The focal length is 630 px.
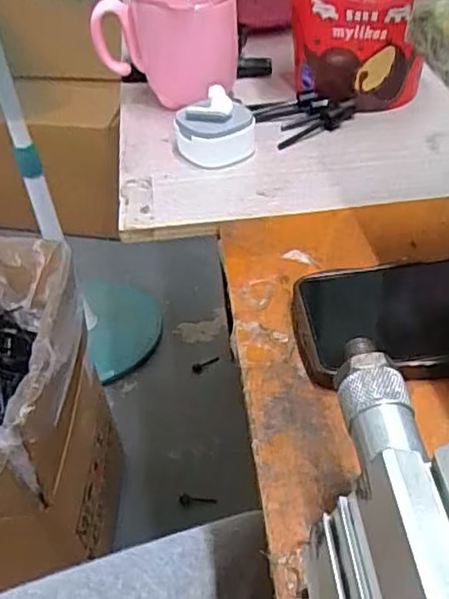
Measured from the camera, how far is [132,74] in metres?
0.570

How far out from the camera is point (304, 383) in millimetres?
309

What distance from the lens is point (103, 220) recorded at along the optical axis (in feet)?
5.338

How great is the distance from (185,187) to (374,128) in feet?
0.549

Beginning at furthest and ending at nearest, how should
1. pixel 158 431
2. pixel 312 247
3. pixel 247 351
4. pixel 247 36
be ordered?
pixel 158 431 > pixel 247 36 > pixel 312 247 > pixel 247 351

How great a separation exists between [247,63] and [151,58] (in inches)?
3.35

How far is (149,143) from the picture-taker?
51.4 centimetres

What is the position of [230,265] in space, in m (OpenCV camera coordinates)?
(0.004, -0.019, 0.385)

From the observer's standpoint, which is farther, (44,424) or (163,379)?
(163,379)

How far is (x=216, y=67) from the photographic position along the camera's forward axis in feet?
1.882

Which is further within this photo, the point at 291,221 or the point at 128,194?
the point at 128,194

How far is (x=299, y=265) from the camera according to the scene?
15.04 inches

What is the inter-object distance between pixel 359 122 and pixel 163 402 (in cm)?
83.6

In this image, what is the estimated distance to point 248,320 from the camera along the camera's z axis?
0.348 metres

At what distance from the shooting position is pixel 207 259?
1495 millimetres

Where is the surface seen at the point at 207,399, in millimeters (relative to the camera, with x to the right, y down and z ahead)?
(-32, 198, 1237)

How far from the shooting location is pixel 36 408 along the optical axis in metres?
0.659

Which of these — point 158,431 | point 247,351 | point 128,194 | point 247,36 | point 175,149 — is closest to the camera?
point 247,351

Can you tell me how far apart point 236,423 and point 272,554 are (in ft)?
3.036

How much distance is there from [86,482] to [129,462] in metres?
0.298

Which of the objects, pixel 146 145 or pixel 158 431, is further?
pixel 158 431

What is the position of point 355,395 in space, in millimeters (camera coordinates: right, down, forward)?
(45, 33, 210)

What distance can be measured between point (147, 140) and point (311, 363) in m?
0.277
